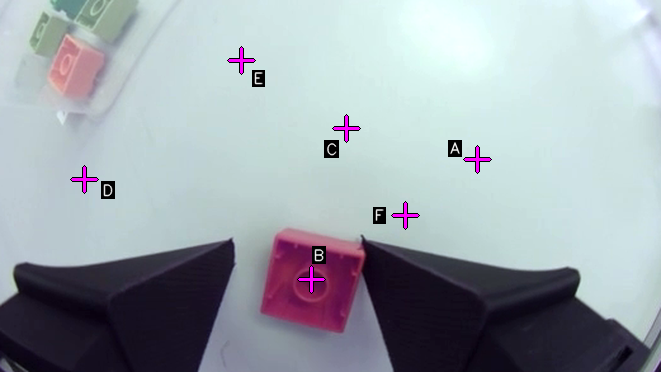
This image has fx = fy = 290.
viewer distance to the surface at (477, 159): 11.3 cm
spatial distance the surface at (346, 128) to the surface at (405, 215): 4.3 cm
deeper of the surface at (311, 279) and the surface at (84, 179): the surface at (84, 179)
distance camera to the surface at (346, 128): 11.6 cm
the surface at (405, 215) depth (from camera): 11.5 cm
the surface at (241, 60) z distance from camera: 11.9 cm
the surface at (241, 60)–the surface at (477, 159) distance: 11.4 cm
